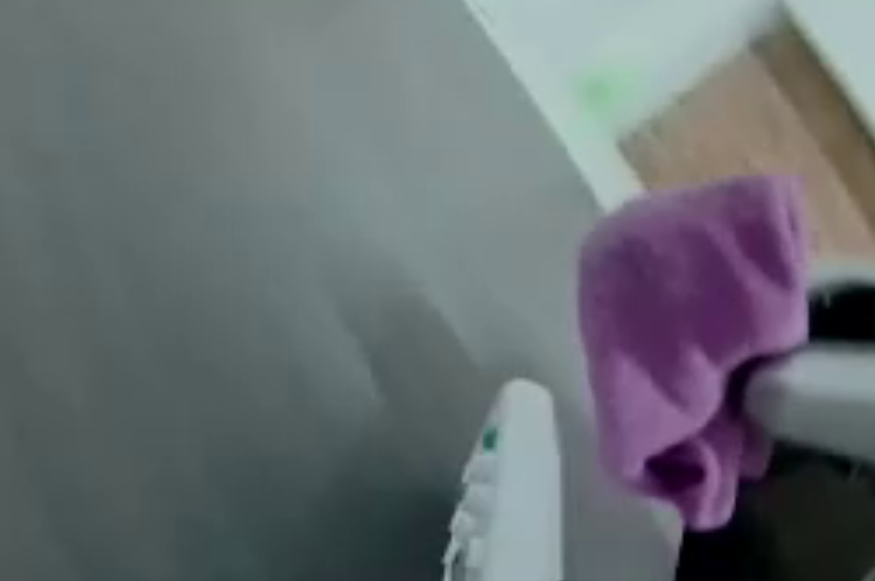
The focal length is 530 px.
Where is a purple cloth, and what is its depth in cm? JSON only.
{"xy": [687, 285], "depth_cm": 13.4}
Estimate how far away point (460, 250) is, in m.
0.278
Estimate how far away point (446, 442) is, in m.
0.186
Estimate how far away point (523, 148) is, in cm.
54.1
